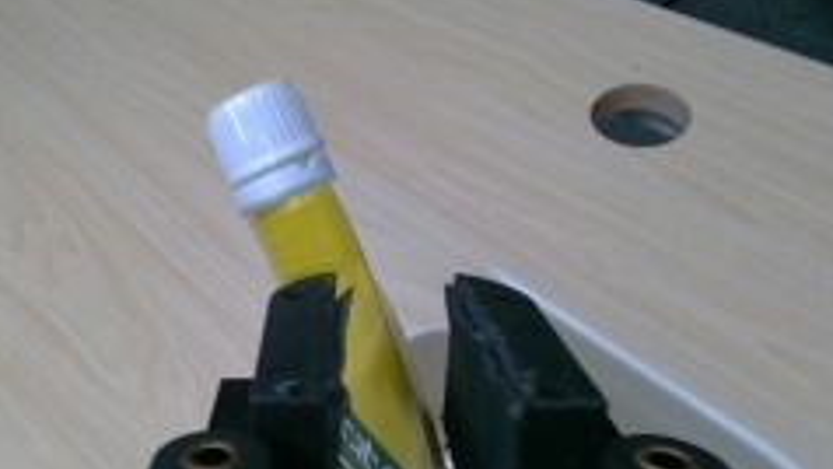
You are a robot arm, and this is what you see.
How wide does the cap measure?
-> 17 millimeters
the depth at the cap?
Options: 59 millimeters | 27 millimeters | 130 millimeters
-> 130 millimeters
